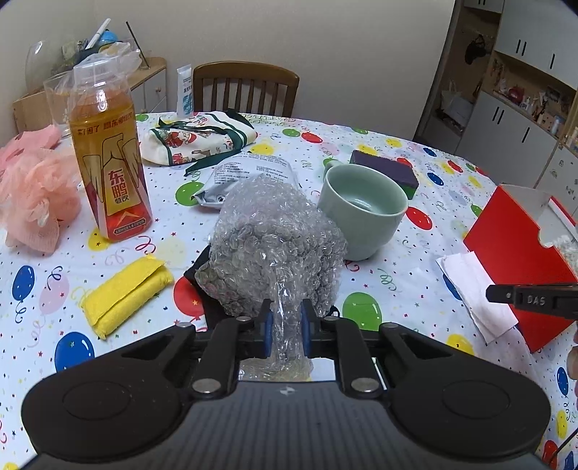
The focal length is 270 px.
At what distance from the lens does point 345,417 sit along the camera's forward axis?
4.7 centimetres

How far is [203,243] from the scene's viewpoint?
0.260 m

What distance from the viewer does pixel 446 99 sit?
7.555 ft

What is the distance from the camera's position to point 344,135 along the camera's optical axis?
52.2cm

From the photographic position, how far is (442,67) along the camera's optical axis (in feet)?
7.112

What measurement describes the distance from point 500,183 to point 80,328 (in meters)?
2.505

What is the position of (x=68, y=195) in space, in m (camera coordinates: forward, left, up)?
(0.221, 0.241, 0.045)

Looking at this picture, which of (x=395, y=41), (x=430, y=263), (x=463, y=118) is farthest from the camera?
(x=463, y=118)

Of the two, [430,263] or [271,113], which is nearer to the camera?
[430,263]

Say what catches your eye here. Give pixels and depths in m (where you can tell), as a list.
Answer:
- celadon cup (361, 213): 0.221 m
- tall orange drink bottle (107, 155): 0.182 m
- wooden chair (245, 71): 0.937 m
- yellow sponge cloth (126, 293): 0.184 m
- pink mesh pouf (32, 195)
- printed fabric bag (198, 137): 0.360 m

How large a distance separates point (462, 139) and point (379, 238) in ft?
8.608

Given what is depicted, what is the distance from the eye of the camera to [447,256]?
301 mm

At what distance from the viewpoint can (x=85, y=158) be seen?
175 mm

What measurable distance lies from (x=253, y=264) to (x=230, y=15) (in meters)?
1.109

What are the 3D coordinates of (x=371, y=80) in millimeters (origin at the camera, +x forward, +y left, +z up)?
(1056, -377, 708)

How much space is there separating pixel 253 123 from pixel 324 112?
30.90 inches

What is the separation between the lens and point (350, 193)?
11.41 inches

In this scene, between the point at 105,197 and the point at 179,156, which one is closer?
the point at 105,197
